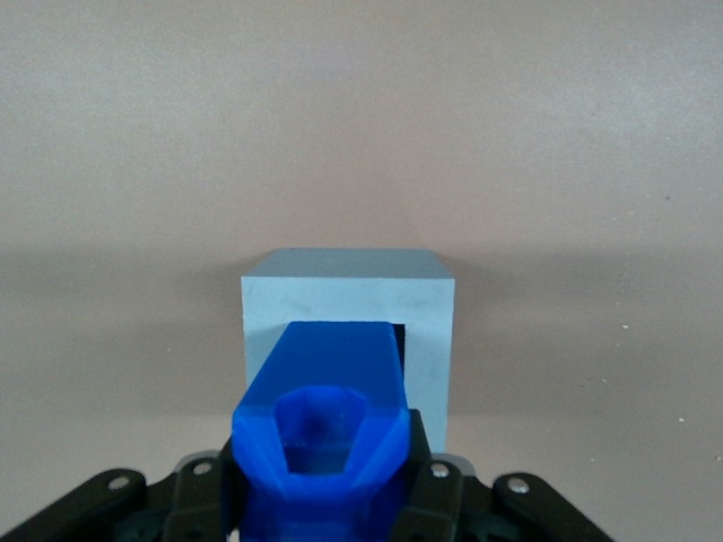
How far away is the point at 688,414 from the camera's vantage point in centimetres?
28.5

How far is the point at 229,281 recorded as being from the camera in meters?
0.263

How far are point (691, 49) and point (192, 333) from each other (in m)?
0.331

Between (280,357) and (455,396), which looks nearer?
(280,357)

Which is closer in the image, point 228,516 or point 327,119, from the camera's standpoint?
point 228,516

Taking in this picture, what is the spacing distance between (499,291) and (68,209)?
261mm

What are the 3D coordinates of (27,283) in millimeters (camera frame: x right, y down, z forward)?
(-206, 7, 262)

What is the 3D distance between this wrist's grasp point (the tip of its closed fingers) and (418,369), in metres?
0.048

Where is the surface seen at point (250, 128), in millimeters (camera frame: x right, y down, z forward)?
(-65, -81, 244)

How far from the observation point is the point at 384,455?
10.7 centimetres

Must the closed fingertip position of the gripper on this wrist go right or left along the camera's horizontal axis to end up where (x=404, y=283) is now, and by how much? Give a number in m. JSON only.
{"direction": "right", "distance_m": 0.026}

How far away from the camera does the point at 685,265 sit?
0.864ft

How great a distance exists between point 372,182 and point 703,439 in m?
0.279

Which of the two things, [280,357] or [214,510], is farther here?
[280,357]

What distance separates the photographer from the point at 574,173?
25.1 cm

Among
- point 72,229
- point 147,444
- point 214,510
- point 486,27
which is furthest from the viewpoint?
point 147,444

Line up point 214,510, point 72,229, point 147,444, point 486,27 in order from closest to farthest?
point 214,510 → point 486,27 → point 72,229 → point 147,444

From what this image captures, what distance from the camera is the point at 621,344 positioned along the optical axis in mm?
274

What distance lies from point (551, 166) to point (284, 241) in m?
0.162

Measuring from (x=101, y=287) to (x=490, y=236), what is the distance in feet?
0.778

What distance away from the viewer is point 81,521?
89mm

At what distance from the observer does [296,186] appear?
0.251 m

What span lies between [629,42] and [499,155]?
3.59 inches

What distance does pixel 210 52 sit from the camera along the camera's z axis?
23.5cm

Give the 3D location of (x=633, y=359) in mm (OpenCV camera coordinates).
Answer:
(171, 56, 276)

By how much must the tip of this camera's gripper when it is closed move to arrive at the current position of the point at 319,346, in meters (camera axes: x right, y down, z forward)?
(-0.007, -0.026, 0.003)

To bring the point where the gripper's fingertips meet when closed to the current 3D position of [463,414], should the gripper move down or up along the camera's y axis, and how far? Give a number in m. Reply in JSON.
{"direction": "down", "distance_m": 0.040}
